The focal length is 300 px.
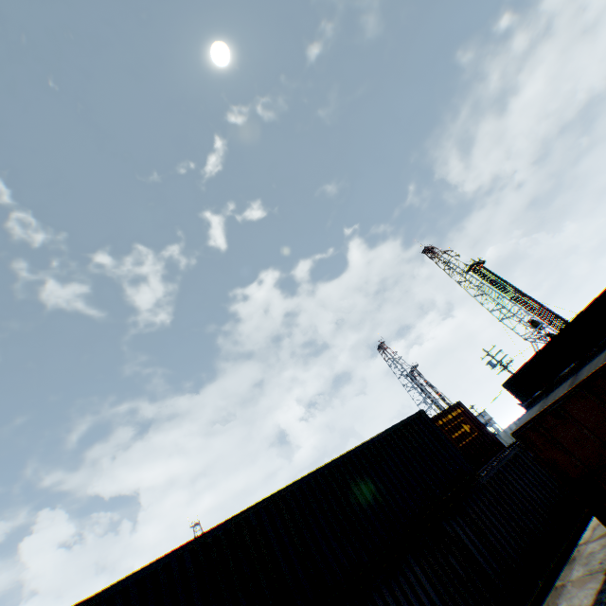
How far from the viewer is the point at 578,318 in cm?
2016

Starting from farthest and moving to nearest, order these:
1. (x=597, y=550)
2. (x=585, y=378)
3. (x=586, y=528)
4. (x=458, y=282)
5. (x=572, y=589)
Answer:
(x=458, y=282) > (x=586, y=528) > (x=597, y=550) > (x=572, y=589) > (x=585, y=378)

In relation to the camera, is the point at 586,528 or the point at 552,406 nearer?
the point at 552,406

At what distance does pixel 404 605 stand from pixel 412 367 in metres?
75.7

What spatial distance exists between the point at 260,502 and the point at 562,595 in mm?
8732

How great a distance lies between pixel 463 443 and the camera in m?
15.5

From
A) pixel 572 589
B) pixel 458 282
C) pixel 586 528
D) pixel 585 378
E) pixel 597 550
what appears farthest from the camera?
pixel 458 282

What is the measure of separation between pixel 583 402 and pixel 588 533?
6.26m

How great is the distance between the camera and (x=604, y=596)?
724 centimetres

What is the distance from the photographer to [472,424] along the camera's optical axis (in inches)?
652

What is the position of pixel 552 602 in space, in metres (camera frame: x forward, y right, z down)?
(8.41, 6.92, 8.31)

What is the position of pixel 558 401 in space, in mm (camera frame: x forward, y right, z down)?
(8328, 7014, 2720)

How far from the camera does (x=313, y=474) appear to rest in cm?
984

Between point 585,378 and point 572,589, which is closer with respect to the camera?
point 585,378

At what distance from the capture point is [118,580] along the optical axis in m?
6.93

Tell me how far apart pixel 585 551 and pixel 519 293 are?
173ft

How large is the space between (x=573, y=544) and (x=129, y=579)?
45.0 feet

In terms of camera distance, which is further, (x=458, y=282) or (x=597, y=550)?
(x=458, y=282)

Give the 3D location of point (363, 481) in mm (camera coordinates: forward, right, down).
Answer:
(10109, 2006, 5955)

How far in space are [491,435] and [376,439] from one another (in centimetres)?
908

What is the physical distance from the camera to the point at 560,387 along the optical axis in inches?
353

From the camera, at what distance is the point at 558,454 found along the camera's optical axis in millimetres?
8562

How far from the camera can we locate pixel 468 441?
15.6 m
